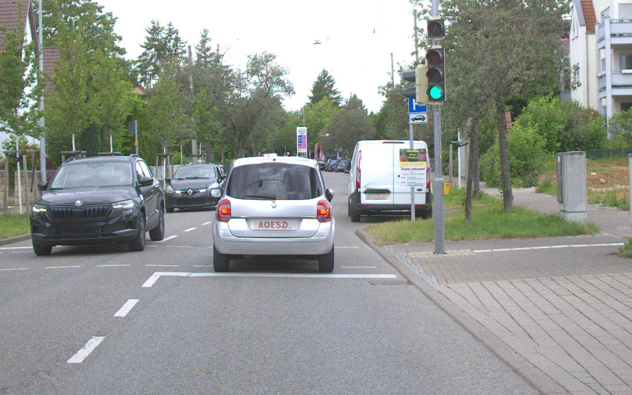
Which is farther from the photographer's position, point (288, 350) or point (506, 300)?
point (506, 300)

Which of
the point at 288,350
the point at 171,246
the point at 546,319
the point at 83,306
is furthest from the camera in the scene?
the point at 171,246

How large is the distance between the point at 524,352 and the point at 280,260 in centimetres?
663

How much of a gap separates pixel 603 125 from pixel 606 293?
4896cm

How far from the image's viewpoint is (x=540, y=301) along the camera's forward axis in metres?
14.1

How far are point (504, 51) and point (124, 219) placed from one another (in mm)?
8833

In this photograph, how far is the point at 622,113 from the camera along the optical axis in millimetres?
69526

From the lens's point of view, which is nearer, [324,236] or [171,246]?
[324,236]

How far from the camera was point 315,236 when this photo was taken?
55.4ft

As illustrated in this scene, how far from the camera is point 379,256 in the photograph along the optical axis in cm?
2134

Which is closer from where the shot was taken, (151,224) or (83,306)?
(83,306)

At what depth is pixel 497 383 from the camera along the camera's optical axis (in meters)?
9.33

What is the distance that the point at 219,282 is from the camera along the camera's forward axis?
16737mm

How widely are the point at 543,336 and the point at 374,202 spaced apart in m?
19.6

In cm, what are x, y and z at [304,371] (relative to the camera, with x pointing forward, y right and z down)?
(985, -9, 130)

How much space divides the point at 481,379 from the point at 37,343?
155 inches

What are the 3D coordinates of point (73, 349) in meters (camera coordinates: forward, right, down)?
(10.86, -2.00, 1.25)

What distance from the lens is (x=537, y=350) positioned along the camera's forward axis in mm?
10708

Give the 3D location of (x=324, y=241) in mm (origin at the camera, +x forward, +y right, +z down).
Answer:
(16954, 107, 563)

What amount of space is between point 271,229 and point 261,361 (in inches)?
264

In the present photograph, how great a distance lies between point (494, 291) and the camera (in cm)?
1521

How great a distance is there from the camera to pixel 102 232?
21377 mm

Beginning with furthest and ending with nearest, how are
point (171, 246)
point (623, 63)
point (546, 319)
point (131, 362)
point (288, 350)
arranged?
point (623, 63) → point (171, 246) → point (546, 319) → point (288, 350) → point (131, 362)
